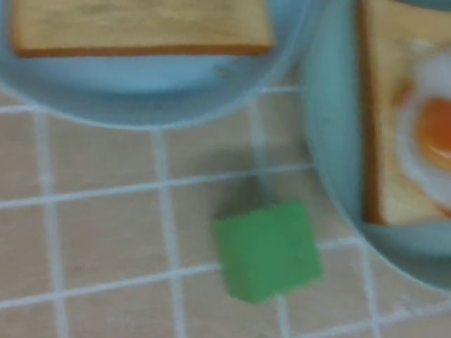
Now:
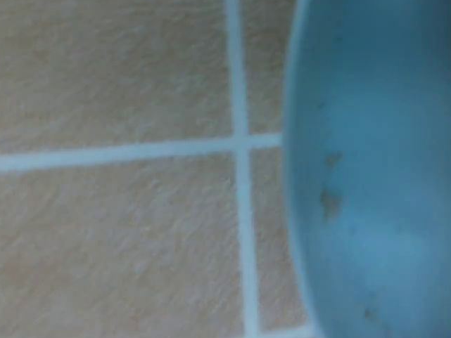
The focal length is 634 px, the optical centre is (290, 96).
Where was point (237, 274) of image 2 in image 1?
out of view
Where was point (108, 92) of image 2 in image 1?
out of view
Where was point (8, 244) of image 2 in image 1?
out of view
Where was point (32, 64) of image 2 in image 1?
out of view
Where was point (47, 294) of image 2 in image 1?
out of view
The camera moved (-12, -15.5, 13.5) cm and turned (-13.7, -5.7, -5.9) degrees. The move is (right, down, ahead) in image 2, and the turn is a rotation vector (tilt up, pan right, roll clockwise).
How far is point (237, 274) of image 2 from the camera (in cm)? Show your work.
In image 1: out of view, so can't triangulate
Estimated depth: about 12.5 cm
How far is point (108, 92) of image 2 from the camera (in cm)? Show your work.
In image 1: out of view, so can't triangulate
Estimated depth: about 11.4 cm
